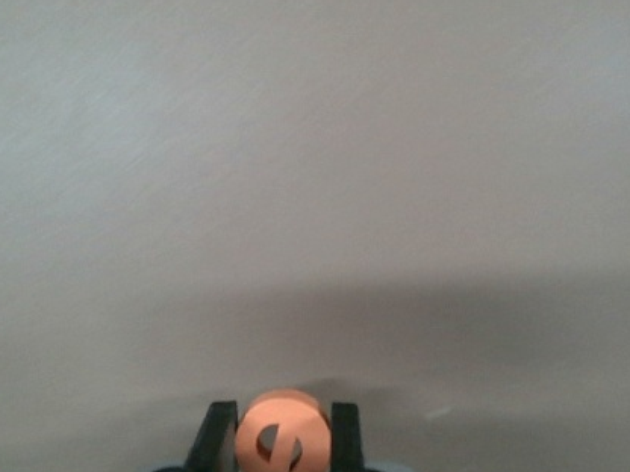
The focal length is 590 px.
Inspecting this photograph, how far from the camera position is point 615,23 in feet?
0.62

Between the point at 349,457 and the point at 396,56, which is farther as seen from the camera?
the point at 396,56

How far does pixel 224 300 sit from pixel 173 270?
0.02 metres

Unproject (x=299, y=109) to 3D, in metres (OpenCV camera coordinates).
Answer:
(-0.005, -0.040, 0.186)

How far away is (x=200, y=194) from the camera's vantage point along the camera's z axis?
186 millimetres

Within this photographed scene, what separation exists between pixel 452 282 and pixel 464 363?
0.089 ft

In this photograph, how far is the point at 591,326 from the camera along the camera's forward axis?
19.2 centimetres

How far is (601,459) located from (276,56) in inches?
6.71

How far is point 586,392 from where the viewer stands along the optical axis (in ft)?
0.63

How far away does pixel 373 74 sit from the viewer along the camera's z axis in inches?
7.34

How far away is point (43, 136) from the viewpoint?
18.4 centimetres

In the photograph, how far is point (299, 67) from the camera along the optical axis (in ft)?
0.61

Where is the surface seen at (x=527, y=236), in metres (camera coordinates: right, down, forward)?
(0.069, 0.000, 0.190)

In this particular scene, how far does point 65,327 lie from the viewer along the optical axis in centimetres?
18.6

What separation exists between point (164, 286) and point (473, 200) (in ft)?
0.34

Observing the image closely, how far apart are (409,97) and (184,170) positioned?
76 mm

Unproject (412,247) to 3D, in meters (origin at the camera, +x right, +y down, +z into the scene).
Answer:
(0.032, 0.004, 0.189)

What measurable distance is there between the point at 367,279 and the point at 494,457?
7.3 centimetres

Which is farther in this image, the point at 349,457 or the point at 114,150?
the point at 114,150

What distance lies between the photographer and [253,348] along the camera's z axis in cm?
18.8
